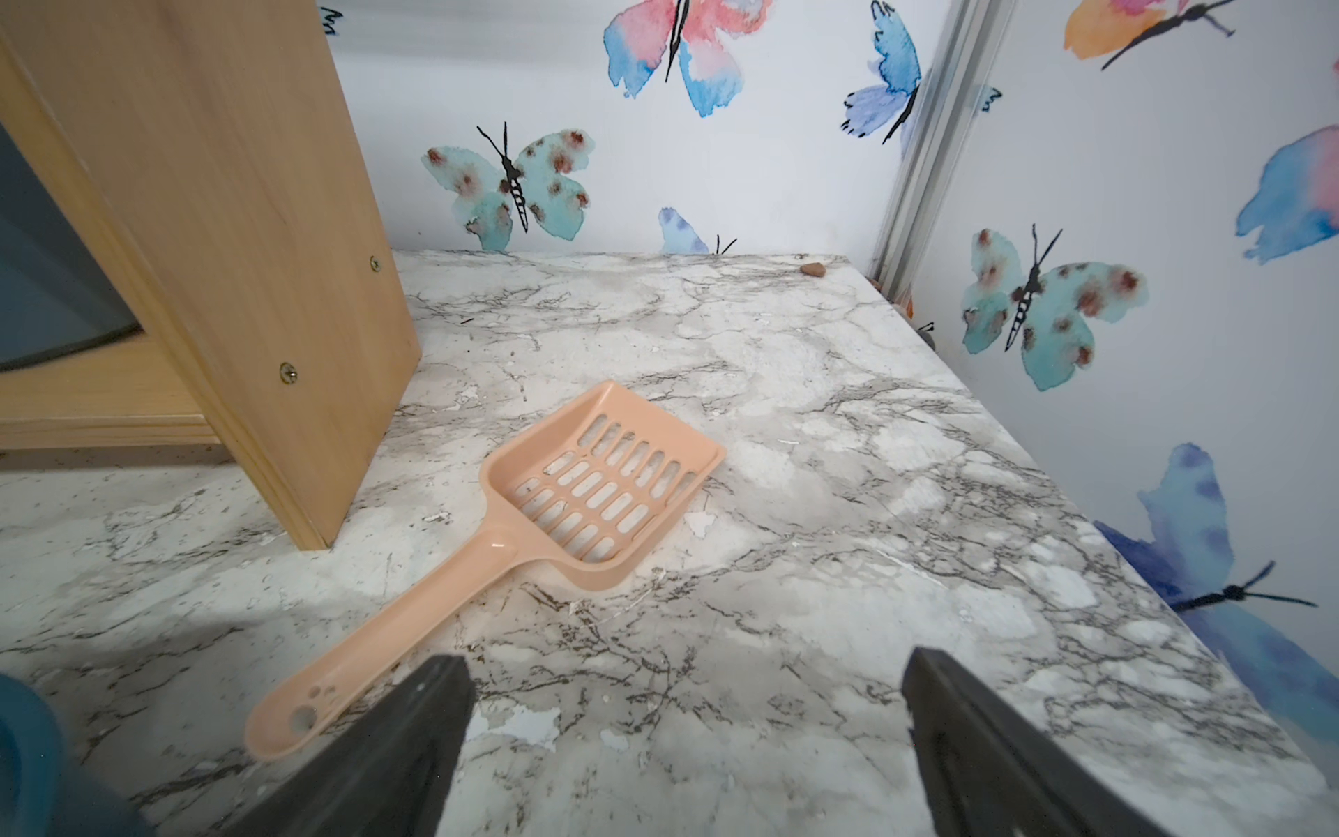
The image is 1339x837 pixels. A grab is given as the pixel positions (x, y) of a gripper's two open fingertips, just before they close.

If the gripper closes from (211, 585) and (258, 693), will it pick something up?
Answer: No

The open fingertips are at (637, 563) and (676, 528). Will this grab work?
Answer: No

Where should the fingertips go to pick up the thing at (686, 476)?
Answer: [[439, 531], [559, 504]]

